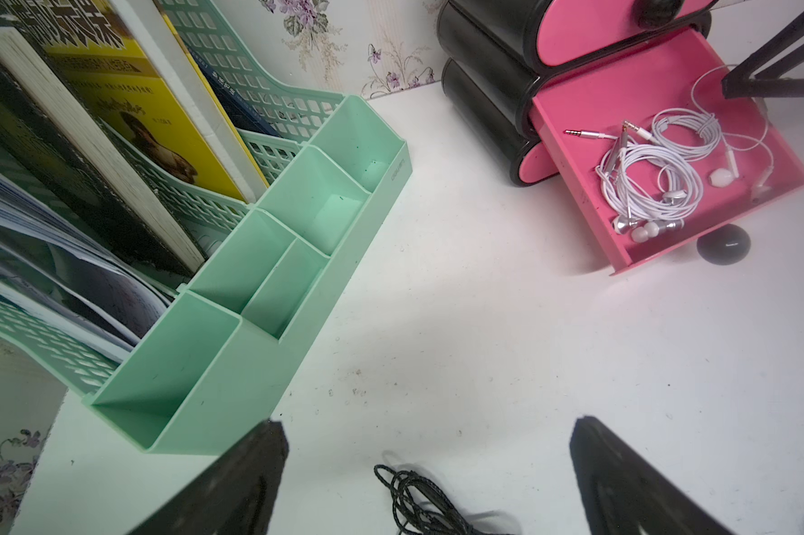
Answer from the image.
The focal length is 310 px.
[request] how far is the hand from the yellow book at (95, 35) at the finger tips
Report lengths in millimeters.
[reply] 361
[request] Would you say the green organizer at (206, 373) is less than 85 mm from the gripper's fingertips? Return a boolean.
[reply] False
